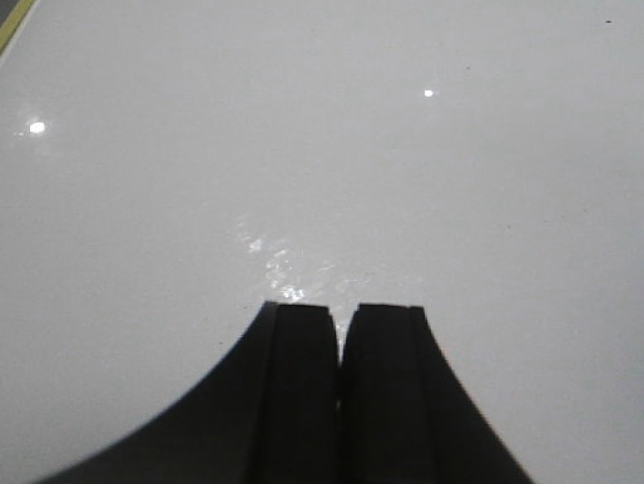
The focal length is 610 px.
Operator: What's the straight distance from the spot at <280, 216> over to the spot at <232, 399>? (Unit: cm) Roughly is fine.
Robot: Around 39 centimetres.
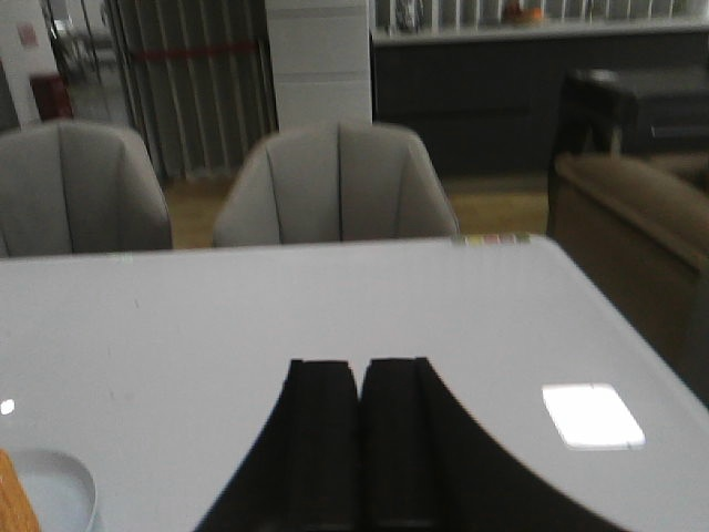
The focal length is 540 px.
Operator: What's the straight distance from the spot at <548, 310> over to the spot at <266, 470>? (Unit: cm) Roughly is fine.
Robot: Around 72 centimetres.
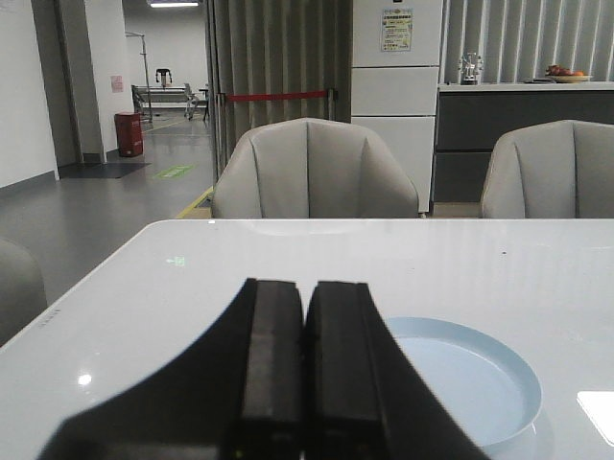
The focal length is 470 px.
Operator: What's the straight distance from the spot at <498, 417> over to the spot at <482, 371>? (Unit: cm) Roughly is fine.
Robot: Around 6 centimetres.
